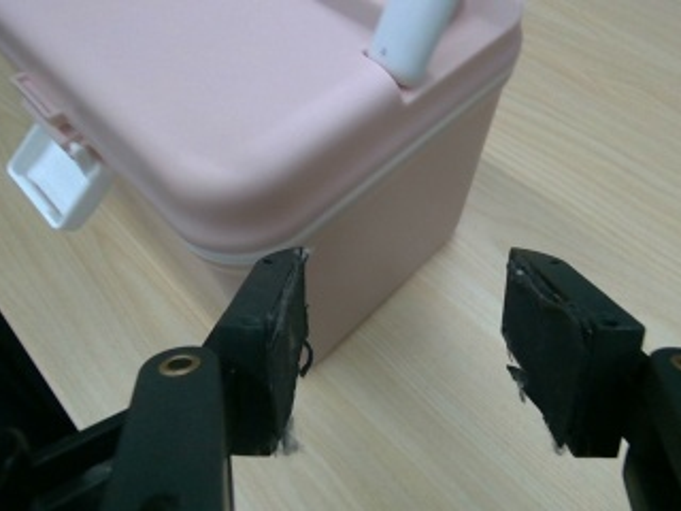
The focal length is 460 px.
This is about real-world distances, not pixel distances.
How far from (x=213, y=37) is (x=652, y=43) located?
0.395m

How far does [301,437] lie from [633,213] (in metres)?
0.248

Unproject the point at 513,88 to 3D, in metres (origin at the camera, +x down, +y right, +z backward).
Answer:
(-0.132, 0.137, -0.357)

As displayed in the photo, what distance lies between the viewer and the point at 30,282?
0.289 metres

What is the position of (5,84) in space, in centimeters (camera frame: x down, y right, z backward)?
(-13.9, -27.0, -38.6)

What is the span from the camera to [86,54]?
6.29 inches

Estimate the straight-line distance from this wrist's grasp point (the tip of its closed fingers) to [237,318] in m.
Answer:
0.049

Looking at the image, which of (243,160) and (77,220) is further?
(77,220)

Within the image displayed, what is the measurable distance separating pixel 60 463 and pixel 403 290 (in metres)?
0.221

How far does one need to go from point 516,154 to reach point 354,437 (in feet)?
0.721

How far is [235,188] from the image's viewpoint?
0.131 meters

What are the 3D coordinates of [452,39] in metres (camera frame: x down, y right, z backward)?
(-0.078, 0.040, -0.163)

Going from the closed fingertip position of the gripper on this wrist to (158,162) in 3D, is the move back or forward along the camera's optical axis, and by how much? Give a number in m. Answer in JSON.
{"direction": "forward", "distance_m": 0.024}

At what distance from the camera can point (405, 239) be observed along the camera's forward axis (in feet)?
0.737

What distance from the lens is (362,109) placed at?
14.3 cm

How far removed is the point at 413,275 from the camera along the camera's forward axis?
0.275 meters

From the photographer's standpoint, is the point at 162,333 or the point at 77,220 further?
the point at 162,333

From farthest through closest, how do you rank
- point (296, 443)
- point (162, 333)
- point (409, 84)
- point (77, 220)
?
point (162, 333)
point (296, 443)
point (77, 220)
point (409, 84)

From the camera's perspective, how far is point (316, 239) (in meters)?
0.159

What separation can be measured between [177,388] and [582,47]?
17.13 inches

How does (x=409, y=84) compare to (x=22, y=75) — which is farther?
(x=22, y=75)

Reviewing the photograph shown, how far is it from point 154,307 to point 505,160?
9.75 inches

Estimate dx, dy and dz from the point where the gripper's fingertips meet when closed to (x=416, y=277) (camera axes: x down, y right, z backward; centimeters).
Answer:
(0.7, 3.0, -16.3)

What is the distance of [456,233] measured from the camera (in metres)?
0.289

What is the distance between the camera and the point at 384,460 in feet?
0.738

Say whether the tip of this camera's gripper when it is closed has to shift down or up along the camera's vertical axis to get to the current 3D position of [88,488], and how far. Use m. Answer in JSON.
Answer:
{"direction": "down", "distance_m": 0.025}

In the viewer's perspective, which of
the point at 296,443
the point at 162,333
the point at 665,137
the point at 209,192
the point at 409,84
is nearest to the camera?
the point at 209,192
